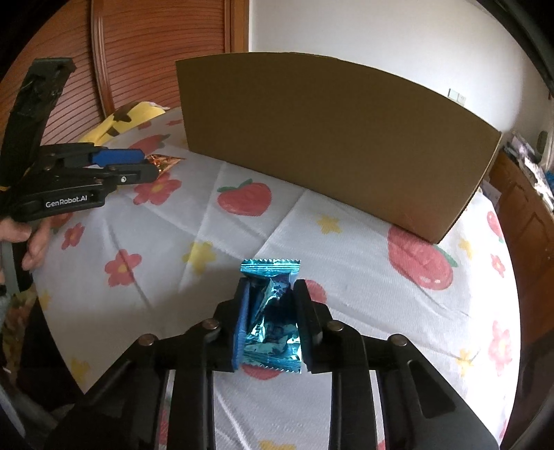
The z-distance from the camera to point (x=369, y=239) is 163 mm.
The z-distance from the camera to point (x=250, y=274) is 121 mm.
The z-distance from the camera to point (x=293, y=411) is 80 mm.
